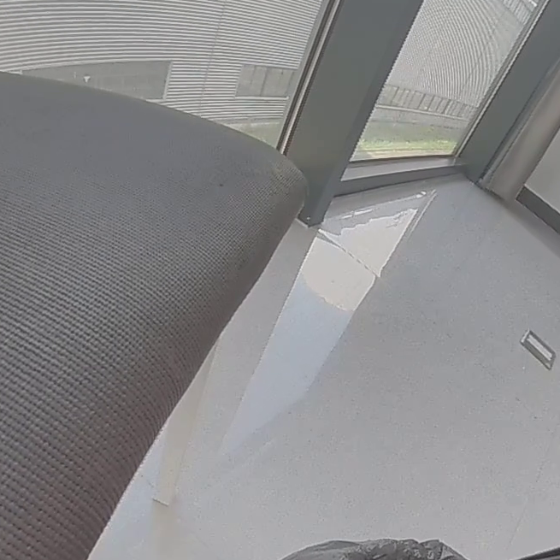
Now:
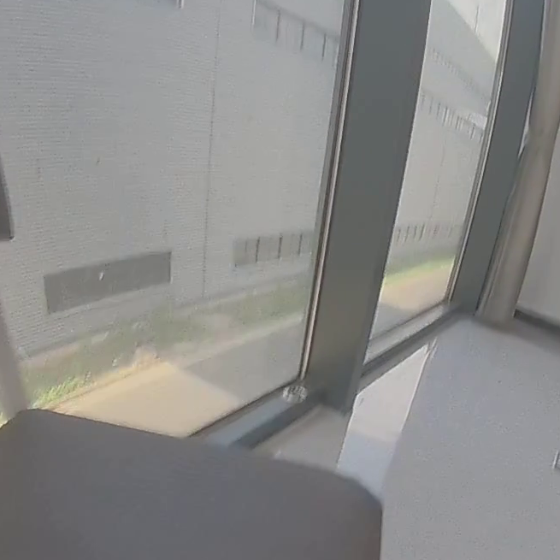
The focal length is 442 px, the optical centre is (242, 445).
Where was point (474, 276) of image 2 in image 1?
[489, 140]
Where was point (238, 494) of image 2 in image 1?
[92, 126]
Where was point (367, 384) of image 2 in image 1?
[345, 208]
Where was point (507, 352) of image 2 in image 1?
[502, 226]
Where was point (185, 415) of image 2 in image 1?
hidden
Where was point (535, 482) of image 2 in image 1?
[500, 350]
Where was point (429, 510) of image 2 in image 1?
[380, 341]
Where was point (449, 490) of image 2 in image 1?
[406, 328]
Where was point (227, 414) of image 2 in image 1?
hidden
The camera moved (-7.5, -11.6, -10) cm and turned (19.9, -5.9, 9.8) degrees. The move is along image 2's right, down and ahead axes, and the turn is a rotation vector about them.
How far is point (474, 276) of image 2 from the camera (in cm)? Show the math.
In image 1: (489, 140)
Lens distortion: too large to triangulate
Depth ≈ 214.6 cm
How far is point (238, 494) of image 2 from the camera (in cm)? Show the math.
In image 1: (92, 126)
Lens distortion: too large to triangulate
Depth ≈ 34.7 cm
